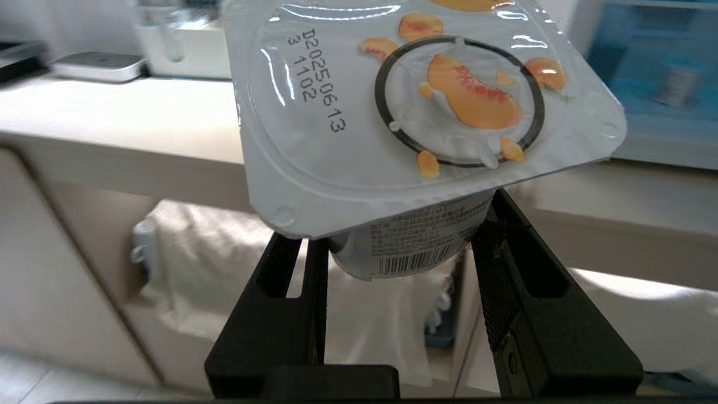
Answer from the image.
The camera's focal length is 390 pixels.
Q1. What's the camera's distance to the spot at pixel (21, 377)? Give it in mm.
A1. 1258

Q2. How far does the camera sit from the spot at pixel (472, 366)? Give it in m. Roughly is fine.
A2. 0.76

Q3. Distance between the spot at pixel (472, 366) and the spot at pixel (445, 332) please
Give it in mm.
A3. 105

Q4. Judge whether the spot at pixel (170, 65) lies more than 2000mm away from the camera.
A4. no

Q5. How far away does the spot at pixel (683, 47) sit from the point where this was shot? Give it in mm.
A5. 626

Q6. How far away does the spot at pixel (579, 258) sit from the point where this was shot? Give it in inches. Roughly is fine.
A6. 21

